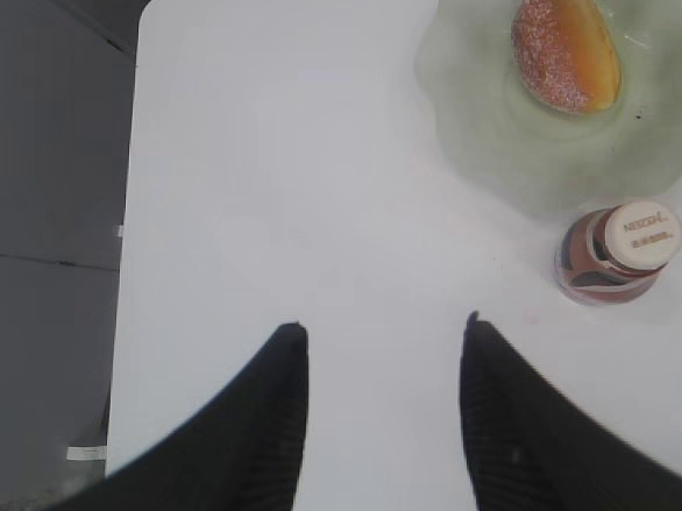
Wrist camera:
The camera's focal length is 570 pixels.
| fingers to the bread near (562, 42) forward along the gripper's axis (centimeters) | 31.1 |
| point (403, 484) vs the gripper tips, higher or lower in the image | lower |
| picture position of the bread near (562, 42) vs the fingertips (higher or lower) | higher |
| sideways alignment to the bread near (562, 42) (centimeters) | 12.6 right |
